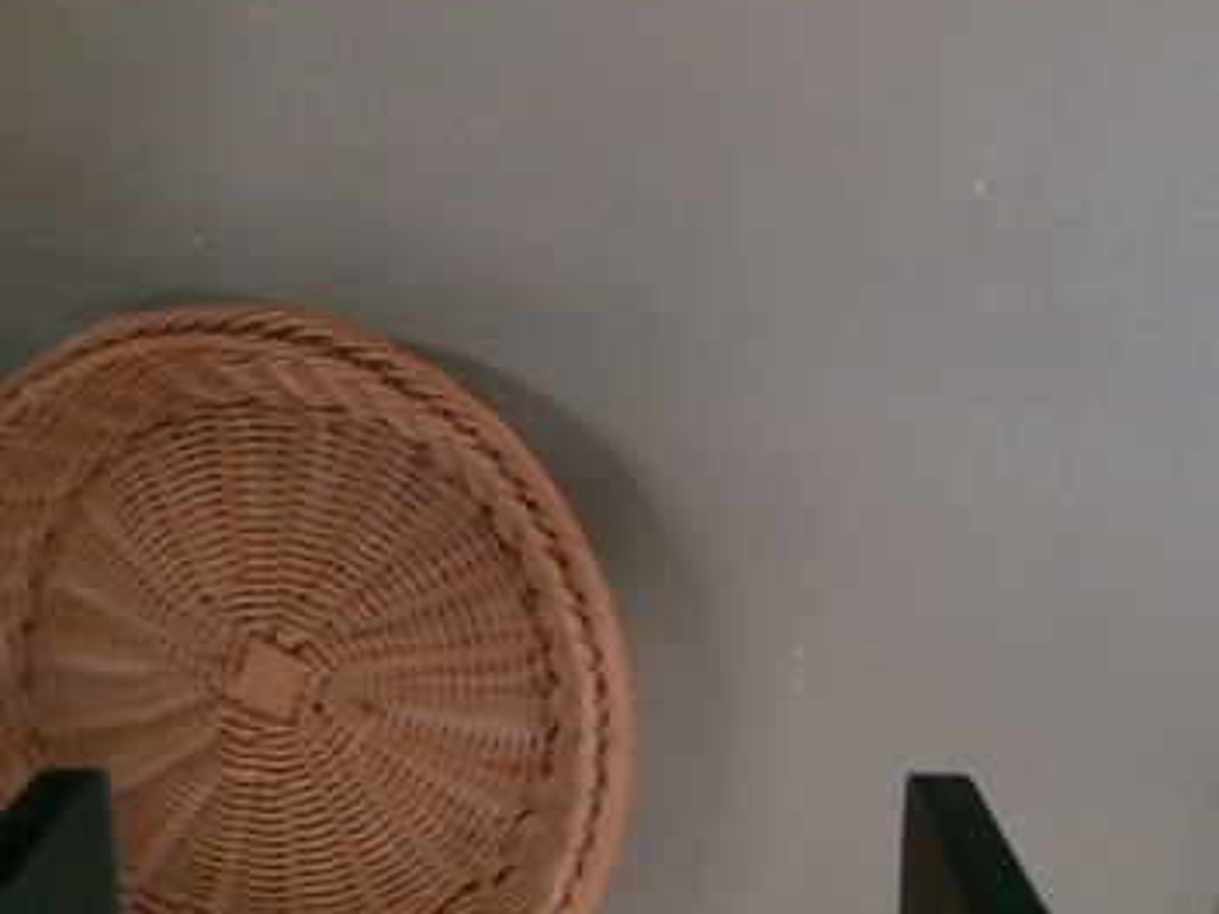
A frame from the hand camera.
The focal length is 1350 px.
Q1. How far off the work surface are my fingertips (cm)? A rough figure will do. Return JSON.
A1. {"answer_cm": 34}

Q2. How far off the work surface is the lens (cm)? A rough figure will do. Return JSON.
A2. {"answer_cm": 50}

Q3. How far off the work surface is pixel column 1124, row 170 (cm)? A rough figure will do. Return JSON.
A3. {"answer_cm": 0}

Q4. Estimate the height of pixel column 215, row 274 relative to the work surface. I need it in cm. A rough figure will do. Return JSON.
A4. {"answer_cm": 0}

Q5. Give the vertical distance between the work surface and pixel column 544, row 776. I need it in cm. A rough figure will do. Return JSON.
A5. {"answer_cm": 2}

